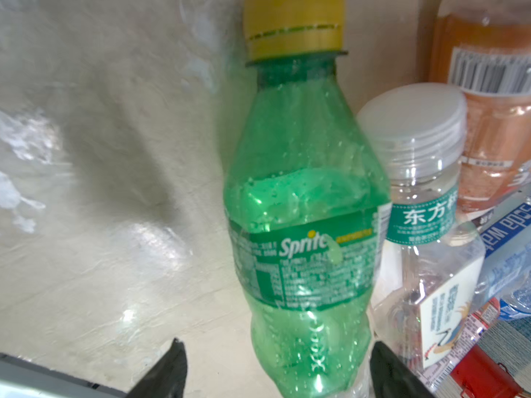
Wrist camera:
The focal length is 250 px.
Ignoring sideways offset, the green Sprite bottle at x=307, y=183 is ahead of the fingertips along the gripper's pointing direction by 1.0 cm.
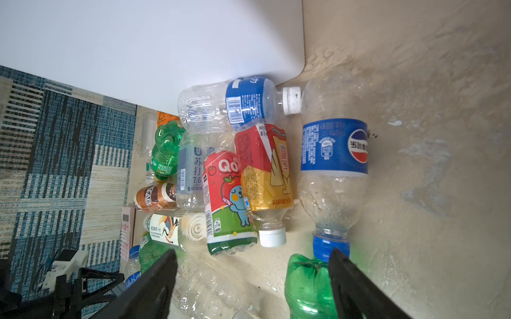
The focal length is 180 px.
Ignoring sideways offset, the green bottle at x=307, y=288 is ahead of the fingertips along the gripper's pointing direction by 2.5 cm.
